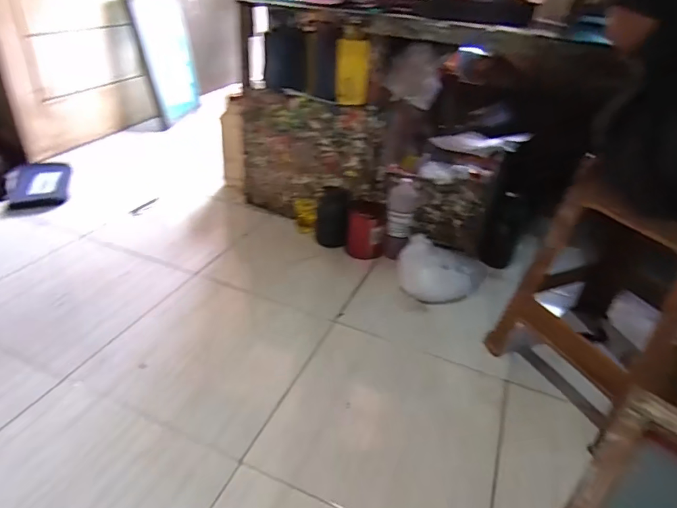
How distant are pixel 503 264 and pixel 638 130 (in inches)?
26.95

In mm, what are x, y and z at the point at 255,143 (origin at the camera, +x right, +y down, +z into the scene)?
(-258, -344, 1401)

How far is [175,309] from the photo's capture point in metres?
1.094

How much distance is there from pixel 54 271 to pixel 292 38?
0.933 metres

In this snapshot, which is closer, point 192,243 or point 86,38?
point 192,243

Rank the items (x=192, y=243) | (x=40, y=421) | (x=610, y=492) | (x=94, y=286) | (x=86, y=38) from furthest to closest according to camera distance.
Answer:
1. (x=86, y=38)
2. (x=192, y=243)
3. (x=94, y=286)
4. (x=40, y=421)
5. (x=610, y=492)

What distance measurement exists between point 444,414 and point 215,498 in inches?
16.89

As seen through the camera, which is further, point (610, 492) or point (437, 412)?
point (437, 412)

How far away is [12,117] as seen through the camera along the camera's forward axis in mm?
1663

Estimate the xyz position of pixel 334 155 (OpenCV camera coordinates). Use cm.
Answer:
(-1.1, -28.6, 130.8)

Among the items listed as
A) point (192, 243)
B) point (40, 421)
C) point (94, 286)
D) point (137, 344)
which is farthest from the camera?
point (192, 243)

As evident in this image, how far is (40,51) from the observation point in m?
1.645

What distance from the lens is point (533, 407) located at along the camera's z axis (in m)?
0.881

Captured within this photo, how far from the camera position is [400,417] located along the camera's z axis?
2.788 feet

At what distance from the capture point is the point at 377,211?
126.9cm

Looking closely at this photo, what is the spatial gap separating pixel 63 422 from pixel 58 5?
1.602 m

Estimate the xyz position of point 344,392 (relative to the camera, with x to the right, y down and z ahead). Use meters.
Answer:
(0.013, 0.280, 0.911)

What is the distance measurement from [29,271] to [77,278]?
12.3 cm

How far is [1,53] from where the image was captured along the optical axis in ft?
5.027

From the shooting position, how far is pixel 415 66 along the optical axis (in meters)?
1.153

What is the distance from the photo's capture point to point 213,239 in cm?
137.6

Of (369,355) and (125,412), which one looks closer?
(125,412)

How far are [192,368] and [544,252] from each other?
0.756 m
